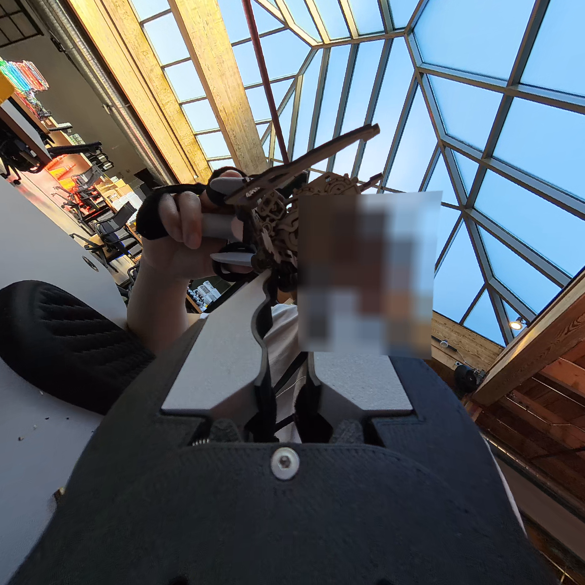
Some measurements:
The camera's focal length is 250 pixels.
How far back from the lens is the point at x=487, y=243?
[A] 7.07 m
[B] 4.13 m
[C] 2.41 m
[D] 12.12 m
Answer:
[B]
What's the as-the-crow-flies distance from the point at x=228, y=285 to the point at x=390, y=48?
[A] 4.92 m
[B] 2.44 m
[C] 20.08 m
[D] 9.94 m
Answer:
[A]
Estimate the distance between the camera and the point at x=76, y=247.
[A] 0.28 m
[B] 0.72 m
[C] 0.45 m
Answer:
[C]
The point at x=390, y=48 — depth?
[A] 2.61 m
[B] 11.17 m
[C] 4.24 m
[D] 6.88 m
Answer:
[C]
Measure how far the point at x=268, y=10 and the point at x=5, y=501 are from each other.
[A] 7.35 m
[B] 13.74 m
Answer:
[A]
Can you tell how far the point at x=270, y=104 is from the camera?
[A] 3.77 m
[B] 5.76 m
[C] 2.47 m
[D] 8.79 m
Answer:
[A]
